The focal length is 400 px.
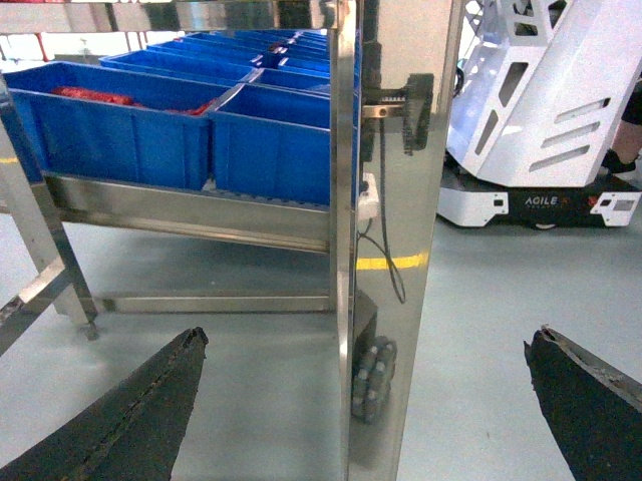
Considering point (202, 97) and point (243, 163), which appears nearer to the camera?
point (243, 163)

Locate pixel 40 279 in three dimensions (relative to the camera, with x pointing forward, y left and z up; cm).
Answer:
(76.7, 55.0, -5.6)

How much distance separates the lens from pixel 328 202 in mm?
921

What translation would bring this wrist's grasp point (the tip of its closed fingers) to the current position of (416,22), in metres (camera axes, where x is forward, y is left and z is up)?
(0.049, -0.024, 0.109)

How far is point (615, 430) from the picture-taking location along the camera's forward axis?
0.073 m

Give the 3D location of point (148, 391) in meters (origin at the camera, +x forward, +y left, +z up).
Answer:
(0.078, 0.035, -0.028)

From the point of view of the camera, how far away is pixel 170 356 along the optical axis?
0.290 ft

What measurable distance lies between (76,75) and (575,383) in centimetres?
130.5

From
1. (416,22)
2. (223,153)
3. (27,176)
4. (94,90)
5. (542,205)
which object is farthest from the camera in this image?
(542,205)

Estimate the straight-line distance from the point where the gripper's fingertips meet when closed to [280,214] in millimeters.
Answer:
779

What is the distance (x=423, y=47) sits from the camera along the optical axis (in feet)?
0.511

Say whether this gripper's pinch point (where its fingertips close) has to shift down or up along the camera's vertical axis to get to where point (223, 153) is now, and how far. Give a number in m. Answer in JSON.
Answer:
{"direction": "up", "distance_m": 0.228}

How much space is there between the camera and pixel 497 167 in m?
1.279

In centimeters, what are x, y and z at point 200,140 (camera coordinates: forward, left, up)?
(83.7, 26.6, 22.8)

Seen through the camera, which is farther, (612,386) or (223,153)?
(223,153)

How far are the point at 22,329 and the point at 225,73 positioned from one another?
3.525 feet

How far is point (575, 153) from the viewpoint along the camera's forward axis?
1.226m

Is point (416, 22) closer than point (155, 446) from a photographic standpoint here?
No

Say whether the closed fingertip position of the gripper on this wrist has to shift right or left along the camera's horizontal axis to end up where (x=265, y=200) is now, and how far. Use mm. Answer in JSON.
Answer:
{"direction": "left", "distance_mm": 145}

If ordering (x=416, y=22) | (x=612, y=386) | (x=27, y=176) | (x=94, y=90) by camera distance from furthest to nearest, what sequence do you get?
1. (x=94, y=90)
2. (x=27, y=176)
3. (x=416, y=22)
4. (x=612, y=386)

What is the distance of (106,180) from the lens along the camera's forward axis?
837 mm

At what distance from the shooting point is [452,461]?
66.6 centimetres

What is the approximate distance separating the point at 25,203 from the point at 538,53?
4.353ft

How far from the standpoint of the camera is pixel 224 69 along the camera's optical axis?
4.673ft

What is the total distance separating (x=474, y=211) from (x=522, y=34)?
528 millimetres

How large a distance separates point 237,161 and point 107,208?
0.964 feet

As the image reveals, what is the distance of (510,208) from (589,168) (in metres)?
0.262
